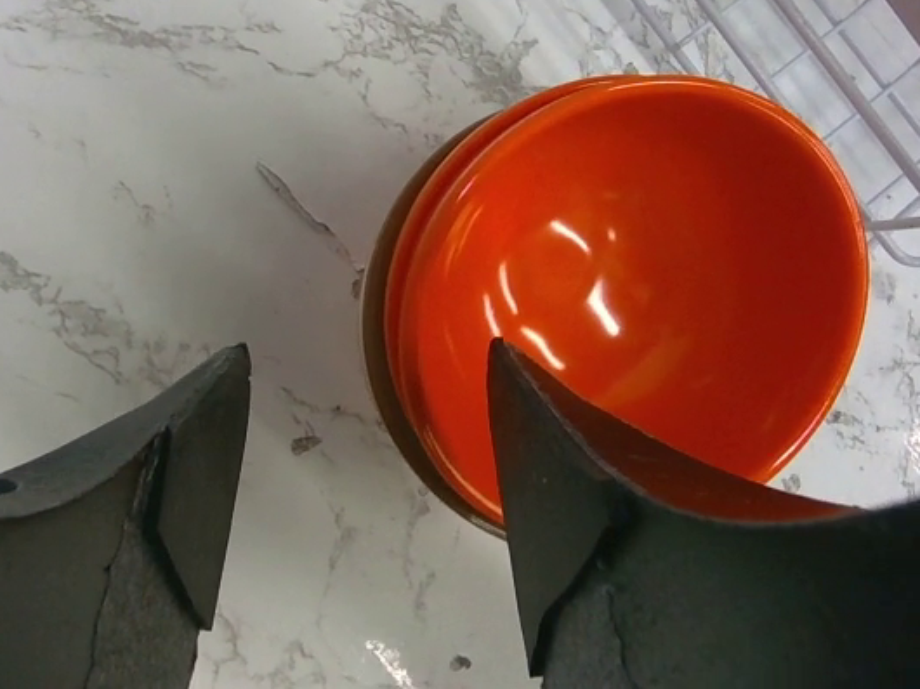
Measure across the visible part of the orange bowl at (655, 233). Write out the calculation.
Actual size ≈ 11.1 cm
Edges: (386, 331), (864, 252)
Apparent size = √((864 − 386)² + (331 − 252)²) = 484 px
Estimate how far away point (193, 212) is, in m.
0.240
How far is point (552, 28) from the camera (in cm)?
26.7
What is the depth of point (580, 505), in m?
0.081
